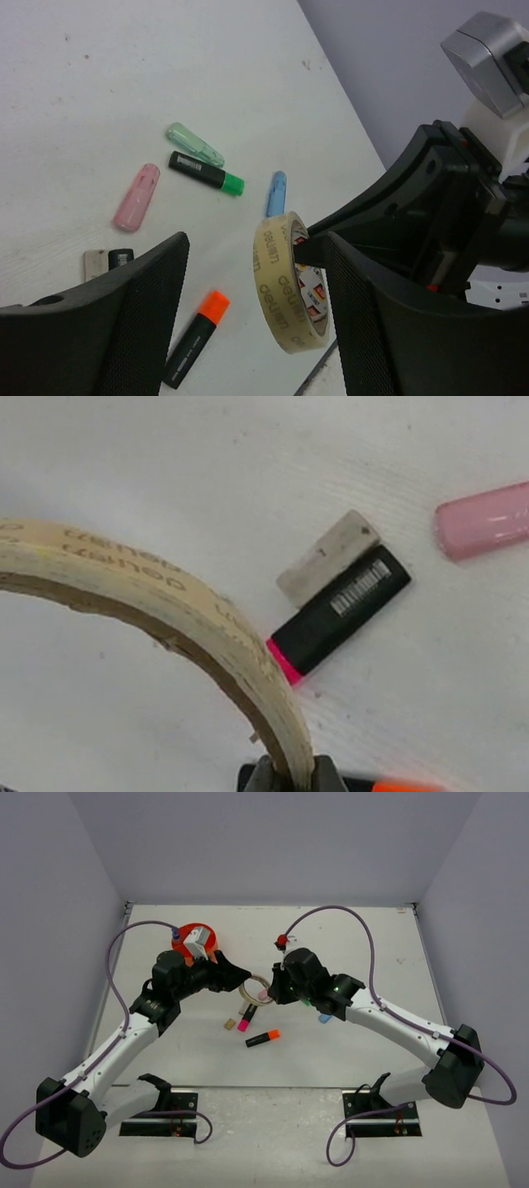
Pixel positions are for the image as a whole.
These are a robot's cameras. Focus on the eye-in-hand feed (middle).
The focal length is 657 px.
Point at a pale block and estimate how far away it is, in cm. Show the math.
Pixel: (328, 553)
Endpoints: (283, 593), (370, 523)
Span in pixels = sqrt((370 - 283)**2 + (593 - 523)**2) = 112 px
Real span ~ 5.6 cm
Depth = focal length * real span / span in pixels = 657 * 5.6 / 112 = 32.9 cm
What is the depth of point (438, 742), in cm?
32.0
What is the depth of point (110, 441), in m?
0.381
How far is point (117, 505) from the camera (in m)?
0.380
